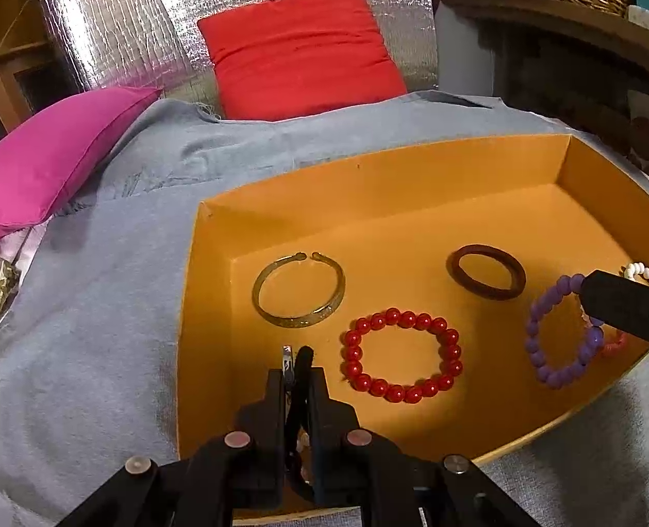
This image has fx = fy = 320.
**Question:** Depth-wise, which is further back, the magenta pillow at 44,175 or the red pillow at 302,50? Reply in plain English.
**Answer:** Comparing the magenta pillow at 44,175 with the red pillow at 302,50, the object at greater depth is the red pillow.

**Question:** Which one's nearer, the spot at pixel 200,148 or the orange tray at 208,312? Reply in plain English.
**Answer:** In this photo, of the spot at pixel 200,148 and the orange tray at 208,312, the one closer to the camera is the orange tray at 208,312.

**Question:** Is the spot at pixel 542,215 or is the spot at pixel 47,445 the farther one from the camera? Reply in plain English.
**Answer:** Checking the spot at pixel 542,215 against the spot at pixel 47,445, the farther from the camera turns out to be the spot at pixel 542,215.

**Question:** The red pillow at 302,50 to the orange tray at 208,312, how far in millimeters? A rough figure will do. Reply in plain English.
**Answer:** distance from the red pillow at 302,50 to the orange tray at 208,312 is roughly 644 mm

**Question:** Compute the depth difference, the spot at pixel 139,135 minus the spot at pixel 148,424. (Unit: millimeters) A rough figure will do. Reply in plain English.
**Answer:** Compared with the spot at pixel 148,424, the spot at pixel 139,135 is farther from the lens by 254 mm.

**Question:** Work out how far the spot at pixel 478,128 is from the camera's viewpoint. (Unit: millimeters) A rough figure will do. Reply in plain English.
**Answer:** The distance between the lens and the spot at pixel 478,128 is 399 mm.

